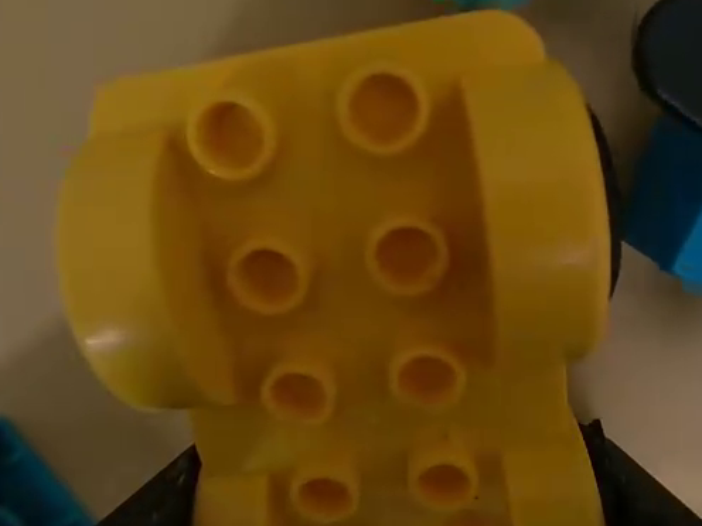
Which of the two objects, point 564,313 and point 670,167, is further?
point 670,167

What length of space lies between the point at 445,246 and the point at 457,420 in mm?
24

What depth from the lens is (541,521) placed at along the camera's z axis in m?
0.06

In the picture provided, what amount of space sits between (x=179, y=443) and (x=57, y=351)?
2.8cm

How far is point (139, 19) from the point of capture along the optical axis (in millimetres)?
86

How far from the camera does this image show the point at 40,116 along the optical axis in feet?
0.30

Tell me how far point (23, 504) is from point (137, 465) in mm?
21

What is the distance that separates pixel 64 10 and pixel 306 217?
0.187 ft

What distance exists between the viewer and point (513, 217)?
52mm

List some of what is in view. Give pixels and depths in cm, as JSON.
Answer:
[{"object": "yellow block", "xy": [338, 272], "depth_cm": 6.1}]

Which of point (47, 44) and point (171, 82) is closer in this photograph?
point (171, 82)

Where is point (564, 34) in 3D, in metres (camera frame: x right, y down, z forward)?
(0.032, -0.035, 0.083)

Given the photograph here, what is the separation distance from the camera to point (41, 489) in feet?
0.35

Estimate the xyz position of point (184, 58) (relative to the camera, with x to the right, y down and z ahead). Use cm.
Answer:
(-2.6, -3.2, 8.8)

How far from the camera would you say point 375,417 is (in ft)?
0.22

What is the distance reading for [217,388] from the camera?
6.3 cm

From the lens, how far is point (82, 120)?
0.297 feet
